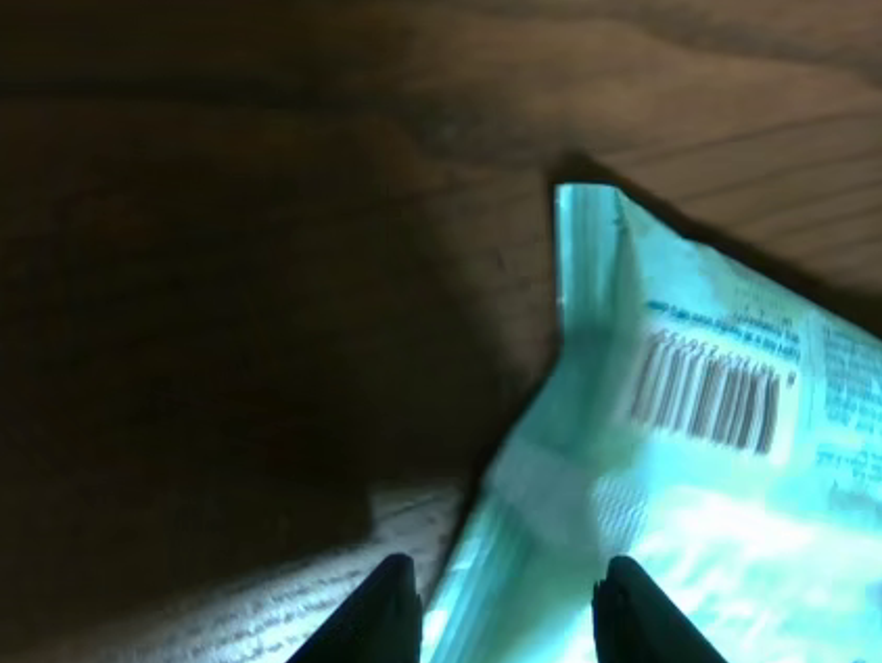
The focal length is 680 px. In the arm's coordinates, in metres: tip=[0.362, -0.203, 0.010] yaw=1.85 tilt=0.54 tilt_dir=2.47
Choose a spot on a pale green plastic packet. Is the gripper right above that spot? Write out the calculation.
Pale green plastic packet: pixel (736, 438)
Spot straight below the gripper: (456, 550)
Gap right in the image ≈ 0.046 m
Gap up in the image ≈ 0.016 m
Image right, in the arm's axes = (cos(yaw), sin(yaw)) = (cos(1.85), sin(1.85)) = (-0.276, 0.961)
Image up, in the arm's axes = (-sin(yaw), cos(yaw)) = (-0.961, -0.276)
Move = gap right · image right + gap up · image up = 0.046 · (-0.276, 0.961) + 0.016 · (-0.961, -0.276) = (-0.028, 0.040) m
Goal = tip + move = (0.362, -0.203) + (-0.028, 0.040) = (0.334, -0.163) m
Distance to move = √((-0.028)² + 0.040²) = 0.049 m
Lined up (within 0.02 m)? 0.049 ≥ 0.02, so no
